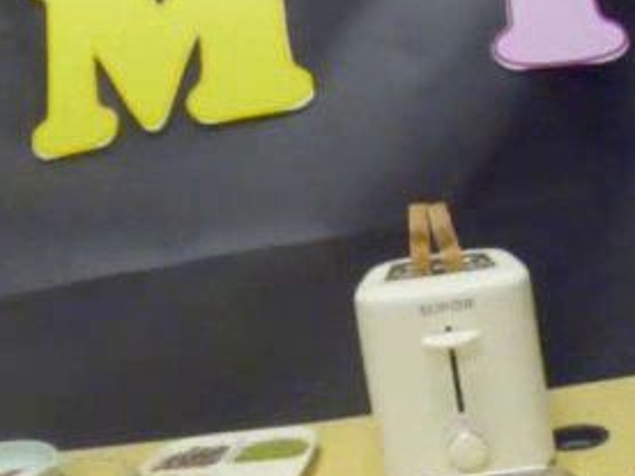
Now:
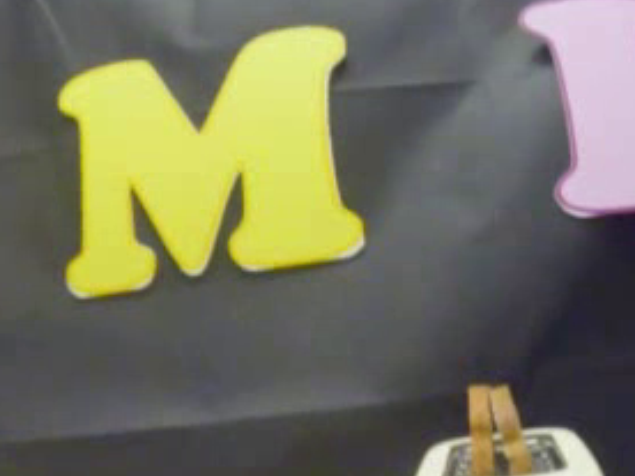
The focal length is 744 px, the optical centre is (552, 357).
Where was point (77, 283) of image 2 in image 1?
[42, 146]
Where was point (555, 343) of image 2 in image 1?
[491, 181]
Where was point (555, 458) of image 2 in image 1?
[487, 263]
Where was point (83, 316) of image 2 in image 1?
[47, 177]
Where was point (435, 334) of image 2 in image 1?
[381, 175]
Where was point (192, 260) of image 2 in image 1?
[152, 118]
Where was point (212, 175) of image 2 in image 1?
[172, 41]
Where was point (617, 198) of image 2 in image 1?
[549, 54]
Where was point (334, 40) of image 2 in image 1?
out of view
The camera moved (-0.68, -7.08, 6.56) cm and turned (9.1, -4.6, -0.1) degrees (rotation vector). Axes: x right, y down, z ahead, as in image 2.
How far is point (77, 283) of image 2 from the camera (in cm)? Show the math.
In image 1: (42, 146)
Lens distortion: too large to triangulate
Depth by eye ≈ 69.7 cm
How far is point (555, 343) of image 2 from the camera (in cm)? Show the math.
In image 1: (491, 181)
Lens distortion: too large to triangulate
Depth by eye ≈ 76.9 cm
